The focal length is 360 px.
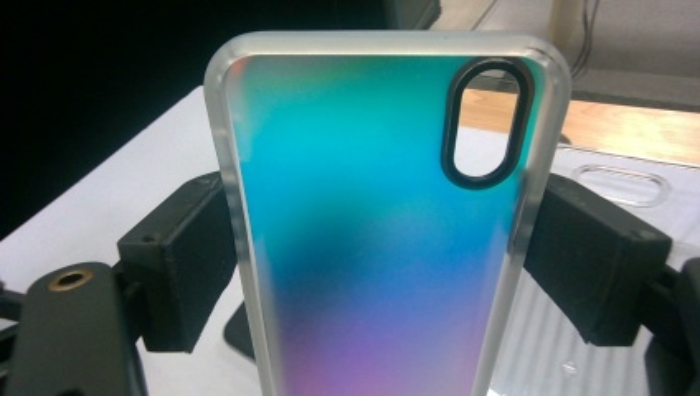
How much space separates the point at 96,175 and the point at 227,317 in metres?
0.35

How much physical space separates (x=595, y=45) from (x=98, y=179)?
202.0cm

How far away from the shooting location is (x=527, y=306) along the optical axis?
259 mm

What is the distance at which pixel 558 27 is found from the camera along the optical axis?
4.578 feet

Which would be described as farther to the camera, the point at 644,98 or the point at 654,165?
the point at 644,98

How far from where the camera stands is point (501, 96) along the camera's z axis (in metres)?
0.46

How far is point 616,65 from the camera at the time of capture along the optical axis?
1554 mm

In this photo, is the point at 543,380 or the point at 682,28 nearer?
the point at 543,380

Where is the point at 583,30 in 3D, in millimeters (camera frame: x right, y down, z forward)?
(944, -674, 1435)

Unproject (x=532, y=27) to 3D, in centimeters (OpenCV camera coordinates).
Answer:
(88.7, -82.8, 172.8)

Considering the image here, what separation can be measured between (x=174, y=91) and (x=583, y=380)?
114.8 centimetres

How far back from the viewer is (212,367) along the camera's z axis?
286mm

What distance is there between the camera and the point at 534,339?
0.24 meters

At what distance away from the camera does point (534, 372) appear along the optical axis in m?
0.23

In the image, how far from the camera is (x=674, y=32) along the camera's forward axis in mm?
1606

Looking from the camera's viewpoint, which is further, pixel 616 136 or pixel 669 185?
pixel 616 136

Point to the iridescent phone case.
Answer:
(372, 248)

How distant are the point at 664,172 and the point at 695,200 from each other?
33 millimetres
